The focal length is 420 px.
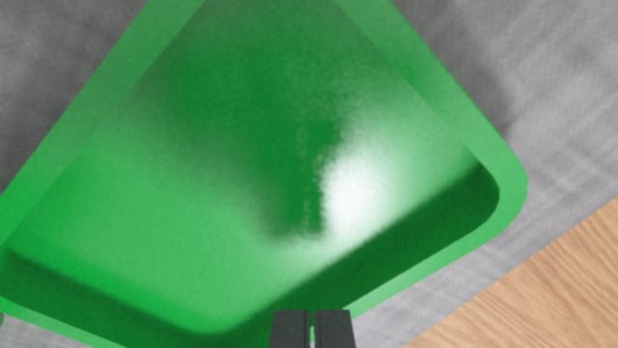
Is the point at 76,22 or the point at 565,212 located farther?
the point at 565,212

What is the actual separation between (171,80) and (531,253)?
5.45 inches

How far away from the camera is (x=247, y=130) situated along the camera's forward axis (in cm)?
11.5

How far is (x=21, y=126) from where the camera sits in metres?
0.11

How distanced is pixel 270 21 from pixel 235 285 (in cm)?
9.8

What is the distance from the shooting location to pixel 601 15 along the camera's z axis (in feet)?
0.34

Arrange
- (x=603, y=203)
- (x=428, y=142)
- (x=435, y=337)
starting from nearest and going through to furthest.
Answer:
(x=428, y=142), (x=603, y=203), (x=435, y=337)

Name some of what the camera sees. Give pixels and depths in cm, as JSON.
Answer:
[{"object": "tray", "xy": [250, 177], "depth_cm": 12.4}]

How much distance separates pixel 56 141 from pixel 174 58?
3.4 cm

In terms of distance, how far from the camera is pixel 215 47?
10.0 cm

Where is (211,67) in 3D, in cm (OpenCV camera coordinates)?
(-2.4, -2.6, 10.3)

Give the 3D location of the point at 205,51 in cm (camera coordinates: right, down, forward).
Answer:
(-2.5, -2.9, 10.1)

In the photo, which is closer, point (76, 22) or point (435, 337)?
point (76, 22)

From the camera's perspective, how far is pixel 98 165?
0.12 metres

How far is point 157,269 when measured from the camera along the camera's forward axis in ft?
0.48

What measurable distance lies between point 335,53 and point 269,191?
4.7 cm

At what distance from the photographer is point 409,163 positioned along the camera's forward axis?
0.407 ft

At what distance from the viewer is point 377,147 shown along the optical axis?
120mm
